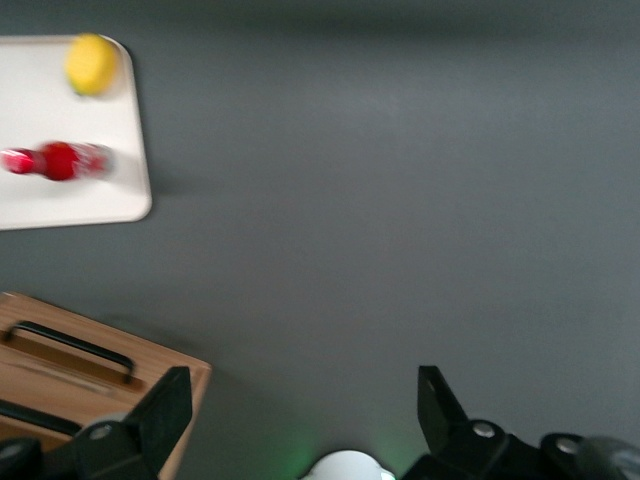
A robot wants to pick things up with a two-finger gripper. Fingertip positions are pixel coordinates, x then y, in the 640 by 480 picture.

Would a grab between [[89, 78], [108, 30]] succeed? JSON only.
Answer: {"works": false, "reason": "finger_hits_object"}

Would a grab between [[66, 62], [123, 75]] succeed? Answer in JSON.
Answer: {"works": true}

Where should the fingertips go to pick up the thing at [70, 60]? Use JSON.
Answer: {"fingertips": [[64, 51], [126, 80]]}

